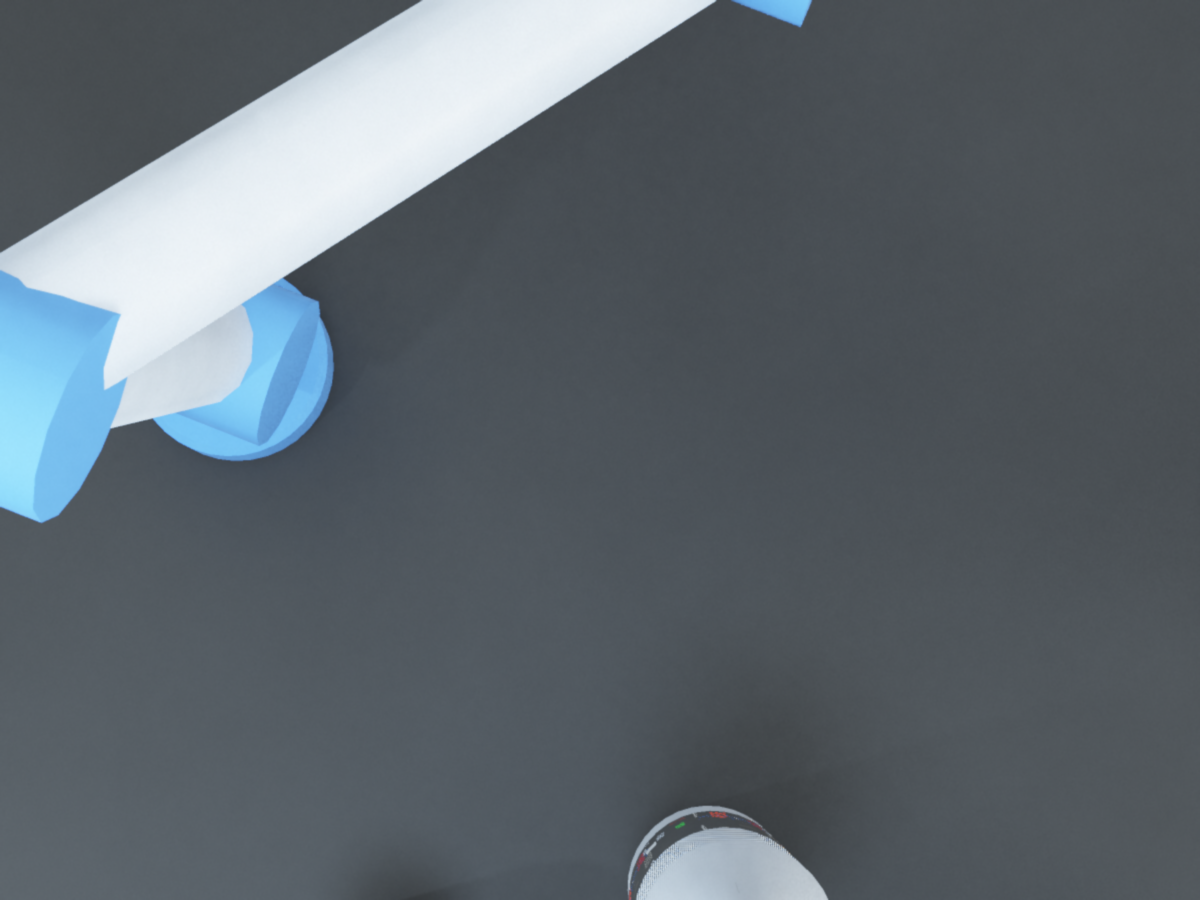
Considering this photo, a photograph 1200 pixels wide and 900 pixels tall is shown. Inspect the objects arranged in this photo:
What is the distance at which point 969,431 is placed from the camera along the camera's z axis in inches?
47.13

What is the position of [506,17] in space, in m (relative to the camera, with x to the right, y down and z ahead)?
(-0.036, -0.165, 0.822)

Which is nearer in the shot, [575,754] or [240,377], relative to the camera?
[240,377]

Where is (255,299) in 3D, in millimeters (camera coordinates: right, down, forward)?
(-172, -75, 1079)

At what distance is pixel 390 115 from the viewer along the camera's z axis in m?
0.800

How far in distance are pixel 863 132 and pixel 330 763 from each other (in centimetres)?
45.9

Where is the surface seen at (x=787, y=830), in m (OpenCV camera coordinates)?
(0.102, 0.207, 1.175)

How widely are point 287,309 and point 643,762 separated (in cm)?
31.7

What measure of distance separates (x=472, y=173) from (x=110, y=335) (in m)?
0.481

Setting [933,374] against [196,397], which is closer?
[196,397]

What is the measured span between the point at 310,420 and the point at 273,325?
0.117m

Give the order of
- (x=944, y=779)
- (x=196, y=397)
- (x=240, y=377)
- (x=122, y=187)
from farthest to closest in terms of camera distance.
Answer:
(x=944, y=779) > (x=240, y=377) > (x=196, y=397) > (x=122, y=187)

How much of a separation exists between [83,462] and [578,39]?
248 millimetres

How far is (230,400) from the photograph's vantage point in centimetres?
107.3

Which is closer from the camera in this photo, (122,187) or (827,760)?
(122,187)

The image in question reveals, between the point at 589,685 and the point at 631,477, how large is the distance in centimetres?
11.7

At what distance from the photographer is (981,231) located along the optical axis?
1208 millimetres

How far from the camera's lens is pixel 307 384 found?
116.3 cm

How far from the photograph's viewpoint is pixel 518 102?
83.1 centimetres

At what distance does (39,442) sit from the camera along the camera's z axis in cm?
72.5

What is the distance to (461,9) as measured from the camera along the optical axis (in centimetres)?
82.2

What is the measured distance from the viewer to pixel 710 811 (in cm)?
113.1

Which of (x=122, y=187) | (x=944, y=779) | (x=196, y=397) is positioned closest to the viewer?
(x=122, y=187)
